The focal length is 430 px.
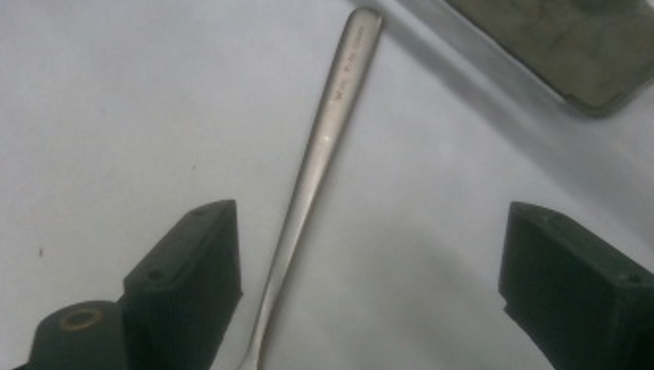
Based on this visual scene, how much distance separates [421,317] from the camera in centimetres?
13.2

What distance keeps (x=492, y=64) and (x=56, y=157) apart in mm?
162

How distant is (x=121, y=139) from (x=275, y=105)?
59 mm

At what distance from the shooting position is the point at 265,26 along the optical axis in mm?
163

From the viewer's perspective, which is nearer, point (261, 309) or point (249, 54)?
point (261, 309)

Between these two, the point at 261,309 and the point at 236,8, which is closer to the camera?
the point at 261,309

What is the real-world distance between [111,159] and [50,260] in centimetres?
4.1

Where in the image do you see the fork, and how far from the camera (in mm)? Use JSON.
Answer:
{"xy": [325, 149], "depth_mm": 148}

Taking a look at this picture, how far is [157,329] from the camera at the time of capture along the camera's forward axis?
0.066m

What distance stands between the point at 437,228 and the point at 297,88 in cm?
6.9

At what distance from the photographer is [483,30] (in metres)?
0.149

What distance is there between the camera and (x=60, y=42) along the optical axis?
0.566 feet

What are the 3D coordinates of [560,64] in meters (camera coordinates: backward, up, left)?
(-0.131, 0.037, -0.071)

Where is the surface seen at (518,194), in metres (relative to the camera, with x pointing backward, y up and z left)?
(-0.137, -0.003, -0.062)

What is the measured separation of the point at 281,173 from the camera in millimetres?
148

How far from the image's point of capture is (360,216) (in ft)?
0.465

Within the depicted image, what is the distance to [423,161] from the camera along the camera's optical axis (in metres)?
0.144
